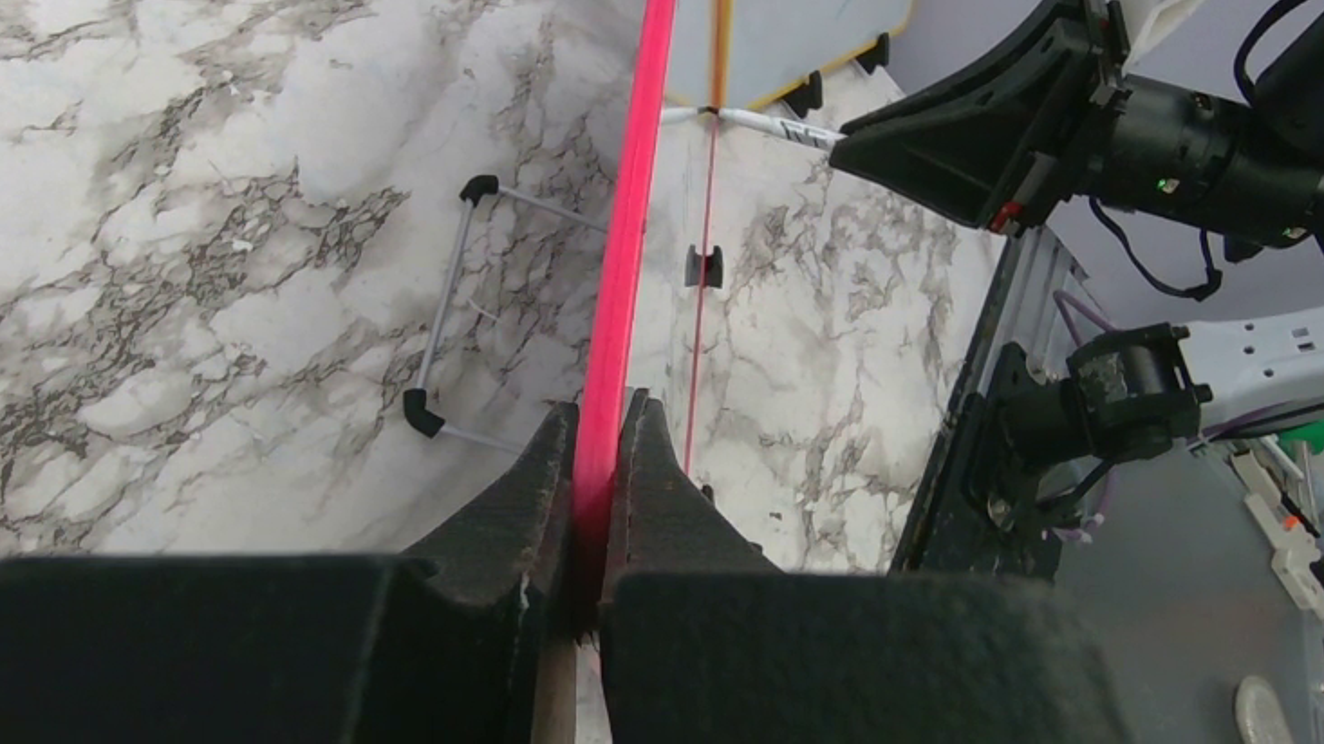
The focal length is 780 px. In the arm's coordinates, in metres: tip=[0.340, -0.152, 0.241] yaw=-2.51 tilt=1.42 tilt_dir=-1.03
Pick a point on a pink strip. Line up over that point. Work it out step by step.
Pink strip: pixel (629, 210)
Where the gripper would land: (324, 602)
Error right in the picture ≈ -0.015 m, after correcting for the viewing angle (in raw pixels, the point is right of the landing spot)
Error up in the picture ≈ 0.020 m
Picture right, in the arm's axes = (cos(yaw), sin(yaw)) = (cos(-2.51), sin(-2.51)) = (-0.807, -0.590)
Picture up, in the arm's axes = (-sin(yaw), cos(yaw)) = (0.590, -0.807)
Move = error right × picture right + error up × picture up = -0.015 × (-0.807, -0.590) + 0.020 × (0.590, -0.807) = (0.024, -0.007) m
Target = tip + move = (0.340, -0.152) + (0.024, -0.007) = (0.364, -0.159) m
Length of the move = √(0.024² + (-0.007)²) = 0.025 m
Lined up already (within 0.02 m)? 0.025 ≥ 0.02, so no
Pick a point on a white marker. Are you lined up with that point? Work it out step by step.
White marker: pixel (804, 134)
Where the gripper would land: (324, 602)
Error right in the picture ≈ 0.169 m
Error up in the picture ≈ 0.227 m
Picture right, in the arm's axes = (cos(yaw), sin(yaw)) = (cos(-2.51), sin(-2.51)) = (-0.807, -0.590)
Picture up, in the arm's axes = (-sin(yaw), cos(yaw)) = (0.590, -0.807)
Move = error right × picture right + error up × picture up = 0.169 × (-0.807, -0.590) + 0.227 × (0.590, -0.807) = (-0.002, -0.283) m
Target = tip + move = (0.340, -0.152) + (-0.002, -0.283) = (0.338, -0.435) m
Length of the move = √((-0.002)² + (-0.283)²) = 0.283 m
Lined up (within 0.02 m)? 0.283 ≥ 0.02, so no
